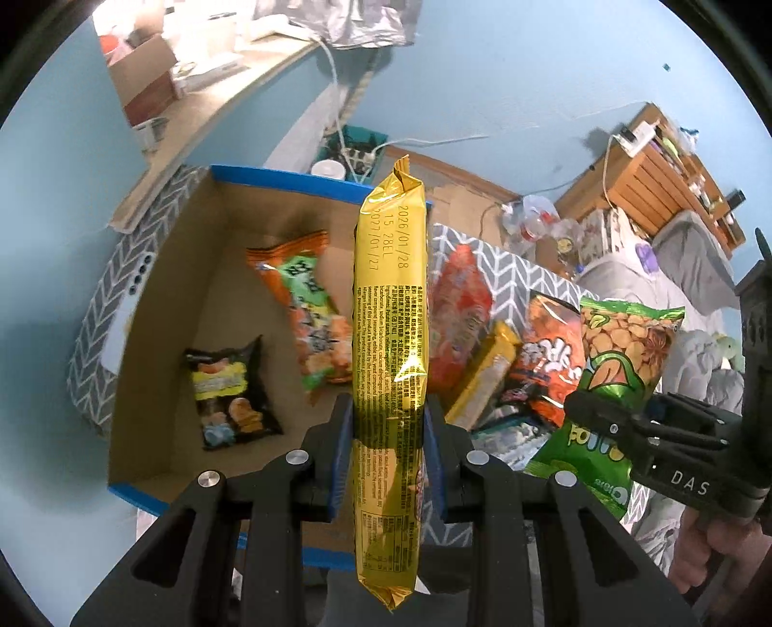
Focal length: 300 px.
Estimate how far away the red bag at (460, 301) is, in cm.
32.0
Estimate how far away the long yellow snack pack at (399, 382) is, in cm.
11.6
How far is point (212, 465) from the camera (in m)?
0.24
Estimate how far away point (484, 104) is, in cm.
93.2
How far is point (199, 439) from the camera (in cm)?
24.3
